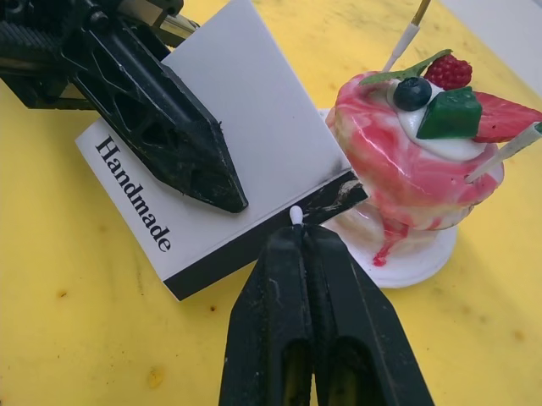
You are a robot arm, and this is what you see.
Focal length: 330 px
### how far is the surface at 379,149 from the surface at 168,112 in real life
0.085 m.

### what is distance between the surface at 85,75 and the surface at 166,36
0.047 m.

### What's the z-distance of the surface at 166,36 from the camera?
0.140 m.

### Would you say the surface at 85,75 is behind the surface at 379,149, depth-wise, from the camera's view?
No.

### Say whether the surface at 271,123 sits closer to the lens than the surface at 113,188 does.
Yes.

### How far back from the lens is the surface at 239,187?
0.110 m.

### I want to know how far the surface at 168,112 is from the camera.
0.101 m.

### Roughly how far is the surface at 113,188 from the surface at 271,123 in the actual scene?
0.068 m.

